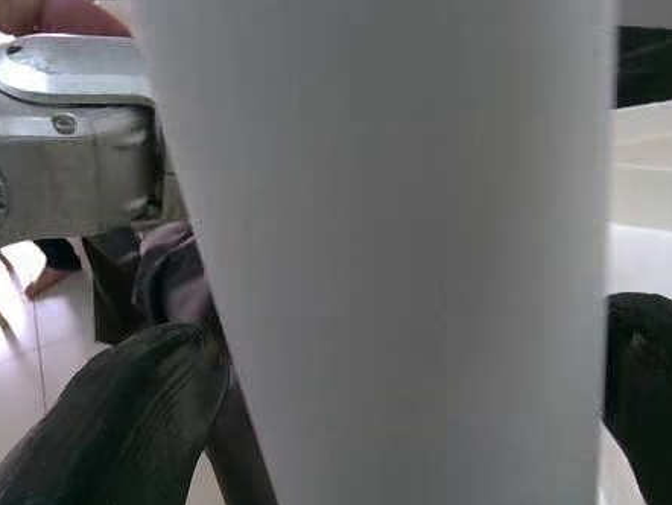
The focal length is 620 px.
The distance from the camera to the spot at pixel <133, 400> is 7 centimetres.
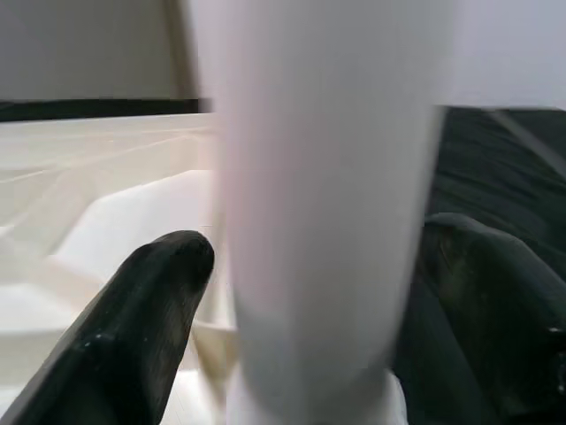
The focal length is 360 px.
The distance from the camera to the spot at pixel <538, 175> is 32 centimetres.
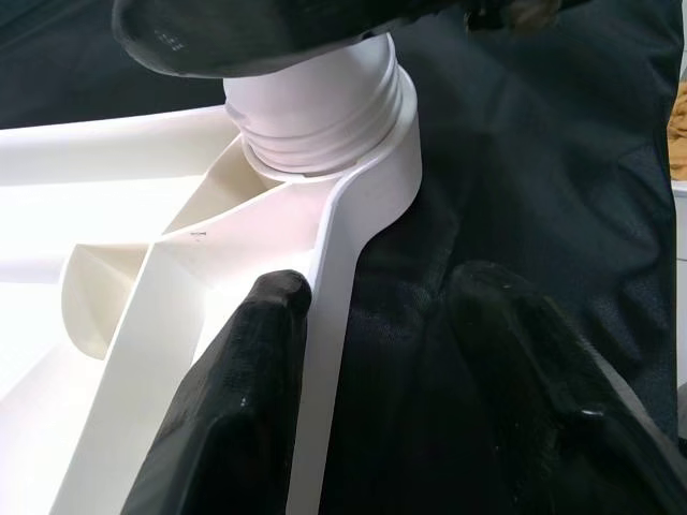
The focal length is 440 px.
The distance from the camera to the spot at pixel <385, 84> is 11 centimetres.
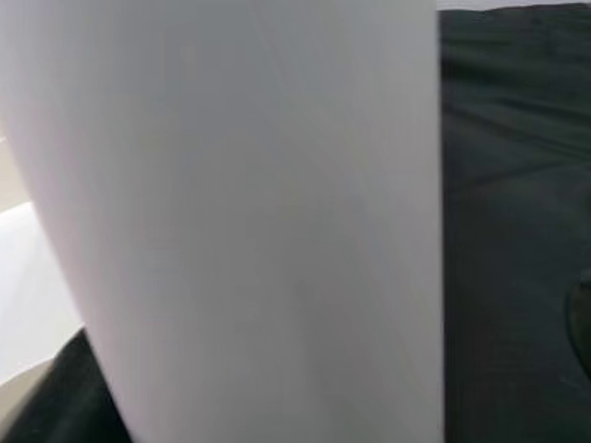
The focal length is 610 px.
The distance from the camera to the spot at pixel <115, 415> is 6 centimetres.
